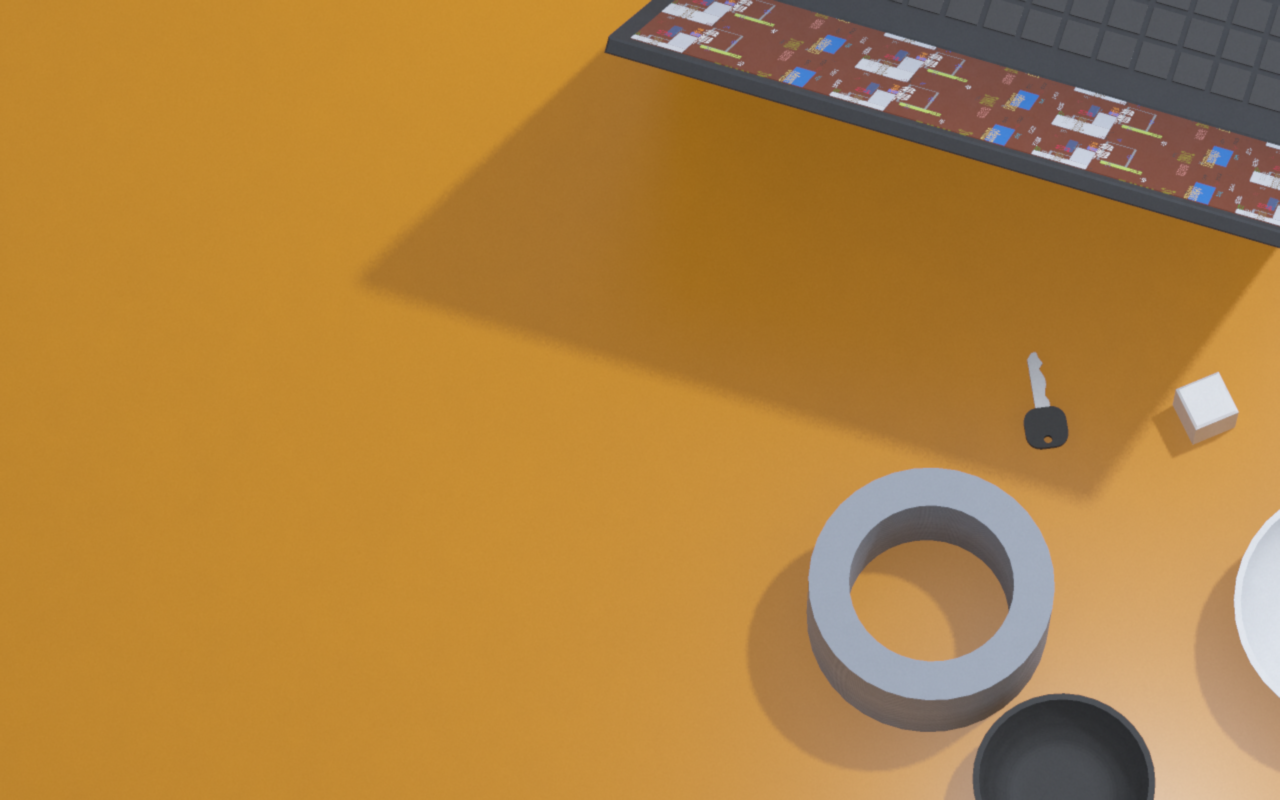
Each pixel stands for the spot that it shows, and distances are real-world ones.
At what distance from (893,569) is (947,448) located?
0.217 feet

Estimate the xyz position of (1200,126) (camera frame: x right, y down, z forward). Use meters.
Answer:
(0.268, -0.131, 2.798)

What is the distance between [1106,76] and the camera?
2824 millimetres

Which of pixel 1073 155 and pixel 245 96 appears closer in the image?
pixel 1073 155

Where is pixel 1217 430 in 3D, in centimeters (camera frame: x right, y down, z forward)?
(27.2, 1.4, 276.3)

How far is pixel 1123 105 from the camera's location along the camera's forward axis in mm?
2800

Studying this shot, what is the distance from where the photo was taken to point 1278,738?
271.6cm

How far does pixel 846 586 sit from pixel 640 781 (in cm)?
13.2

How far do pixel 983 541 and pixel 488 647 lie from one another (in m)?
0.236

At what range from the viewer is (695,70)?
2.649m

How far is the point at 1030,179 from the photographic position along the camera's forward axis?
2.818 metres

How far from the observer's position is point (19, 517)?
2760 mm

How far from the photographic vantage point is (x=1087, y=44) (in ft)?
9.281

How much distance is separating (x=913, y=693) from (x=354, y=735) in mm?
262

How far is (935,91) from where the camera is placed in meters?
2.718
